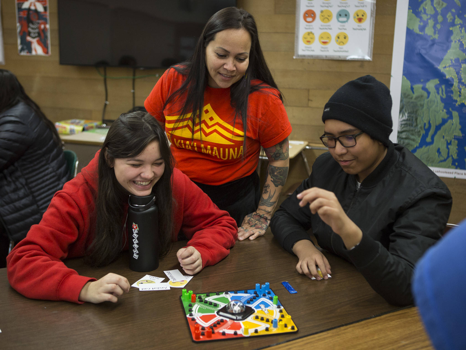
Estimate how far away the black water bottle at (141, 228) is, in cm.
109.7
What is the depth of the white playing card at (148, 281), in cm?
107.2
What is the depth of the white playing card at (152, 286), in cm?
103.8
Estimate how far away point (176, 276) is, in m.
1.107
